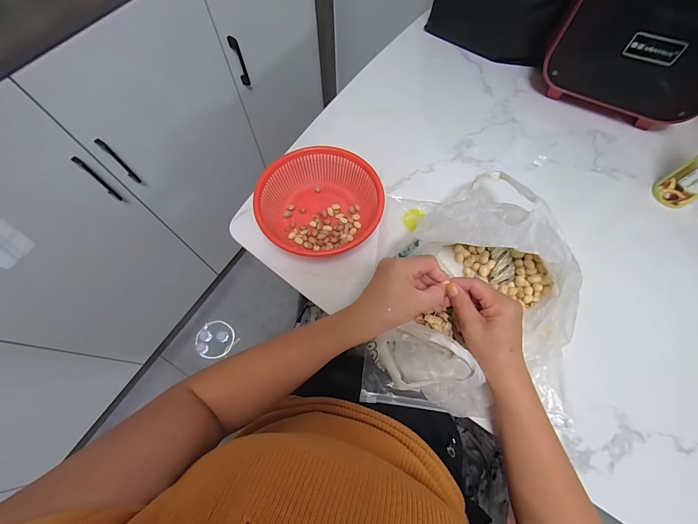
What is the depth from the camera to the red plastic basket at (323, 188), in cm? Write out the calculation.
Edge pixels: (253, 201), (384, 201)
Actual size across the line of sight: about 19.4 cm
Apparent size = 384 - 253 = 131 px
Focal length: about 300 px
Depth = focal length * actual size / apparent size = 300 * 19.4 / 131 = 44.4 cm
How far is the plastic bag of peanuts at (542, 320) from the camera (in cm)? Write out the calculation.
Edge pixels: (486, 172), (486, 426)
Actual size across the line of sight: about 30.5 cm
Apparent size = 426 - 172 = 254 px
Depth = focal length * actual size / apparent size = 300 * 30.5 / 254 = 36.0 cm
